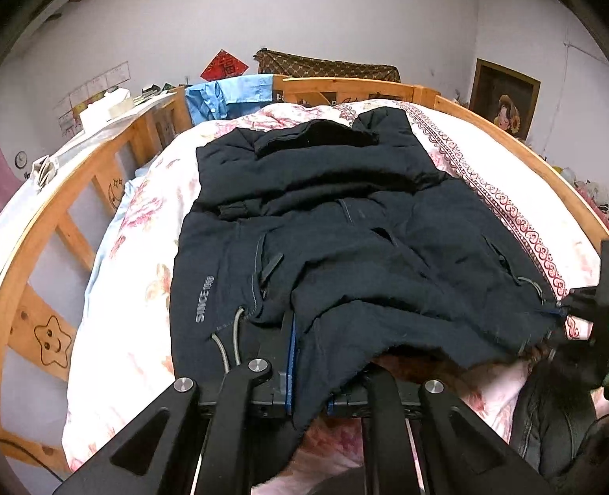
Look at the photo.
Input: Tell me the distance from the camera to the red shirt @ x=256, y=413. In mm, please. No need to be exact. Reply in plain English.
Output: I'd need a view that shows the red shirt, and this one doesn't.
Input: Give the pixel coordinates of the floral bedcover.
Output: x=119, y=344
